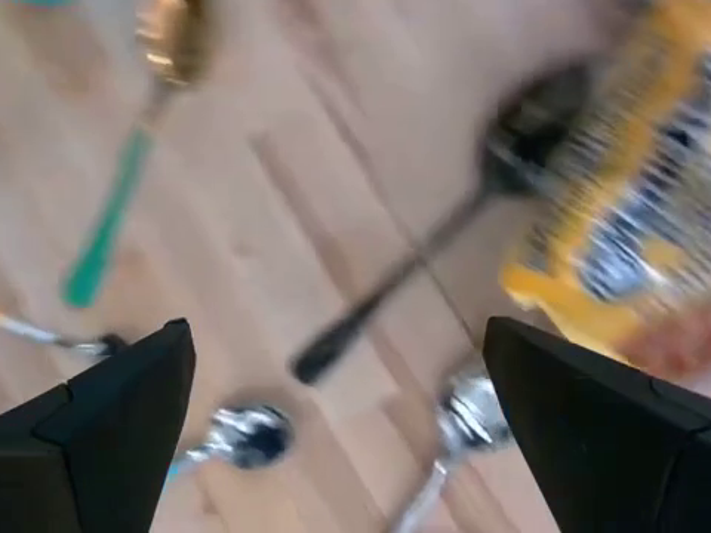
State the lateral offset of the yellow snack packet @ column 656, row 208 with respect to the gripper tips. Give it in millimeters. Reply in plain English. With respect to the gripper tips, the lateral displacement of the yellow snack packet @ column 656, row 208 is 114 millimeters to the right.
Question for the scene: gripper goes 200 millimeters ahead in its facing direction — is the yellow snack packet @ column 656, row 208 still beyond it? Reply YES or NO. NO
